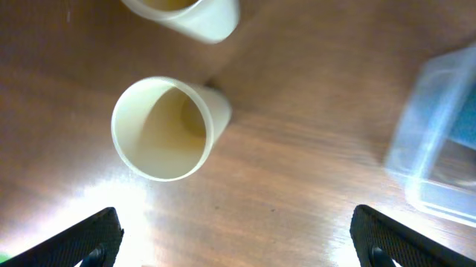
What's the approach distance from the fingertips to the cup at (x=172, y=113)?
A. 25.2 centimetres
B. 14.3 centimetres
A
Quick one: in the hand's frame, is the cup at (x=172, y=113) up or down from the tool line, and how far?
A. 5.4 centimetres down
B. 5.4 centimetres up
A
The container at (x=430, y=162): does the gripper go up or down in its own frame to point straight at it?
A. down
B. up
A
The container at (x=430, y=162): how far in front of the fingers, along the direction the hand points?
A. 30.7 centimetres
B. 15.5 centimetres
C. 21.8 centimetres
C
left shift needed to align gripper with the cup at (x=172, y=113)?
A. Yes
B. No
A
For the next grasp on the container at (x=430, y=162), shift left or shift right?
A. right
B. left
A
